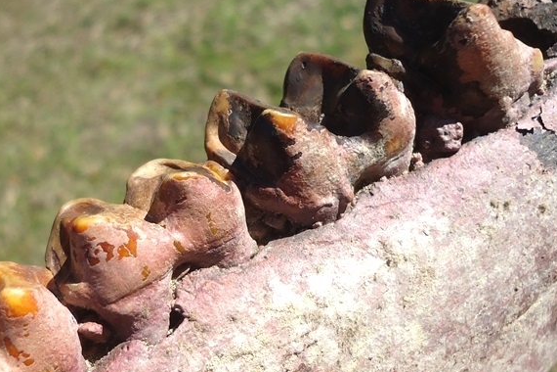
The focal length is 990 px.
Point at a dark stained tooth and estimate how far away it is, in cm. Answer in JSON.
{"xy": [450, 58], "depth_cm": 12.7}
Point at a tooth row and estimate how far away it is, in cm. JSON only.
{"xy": [194, 216], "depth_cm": 11.5}
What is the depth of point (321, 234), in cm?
12.2
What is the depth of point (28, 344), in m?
0.109
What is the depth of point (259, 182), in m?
0.122
